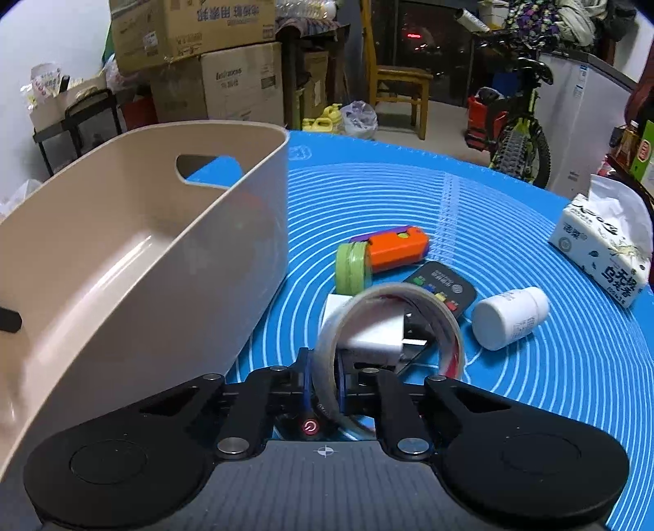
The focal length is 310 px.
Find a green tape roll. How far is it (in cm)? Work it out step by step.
Position in the image: (351, 267)
Edges: (334, 268), (370, 268)
Span in the image = 370 − 334 = 36 px
Physical span ≈ 2.4 cm
Depth = focal length × physical span ÷ span in the image = 310 × 2.4 ÷ 36 = 20.7 cm
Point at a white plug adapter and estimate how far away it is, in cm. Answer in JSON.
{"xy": [373, 332], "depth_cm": 16.3}
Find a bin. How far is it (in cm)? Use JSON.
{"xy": [135, 261], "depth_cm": 26.6}
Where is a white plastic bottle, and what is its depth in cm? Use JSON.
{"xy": [509, 319], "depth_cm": 17.7}
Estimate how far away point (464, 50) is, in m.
1.957
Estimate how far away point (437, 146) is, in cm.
164.6
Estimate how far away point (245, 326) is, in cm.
18.9
